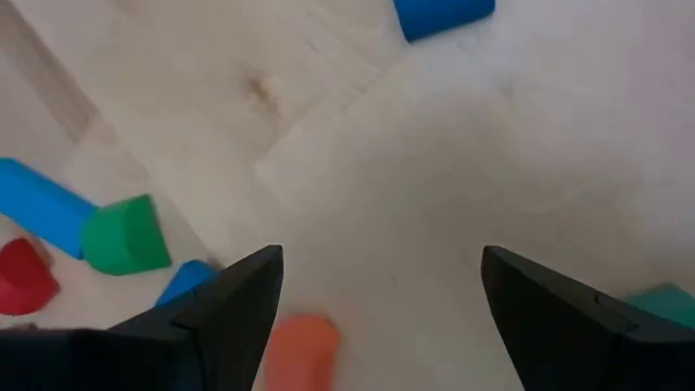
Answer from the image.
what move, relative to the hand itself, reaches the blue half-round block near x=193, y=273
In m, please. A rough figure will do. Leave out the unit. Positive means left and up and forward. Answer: [0.08, -0.03, 0.04]
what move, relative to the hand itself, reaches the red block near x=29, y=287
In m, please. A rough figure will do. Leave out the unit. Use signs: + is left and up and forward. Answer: [0.19, -0.06, 0.07]
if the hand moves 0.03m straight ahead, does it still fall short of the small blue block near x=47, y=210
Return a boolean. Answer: True
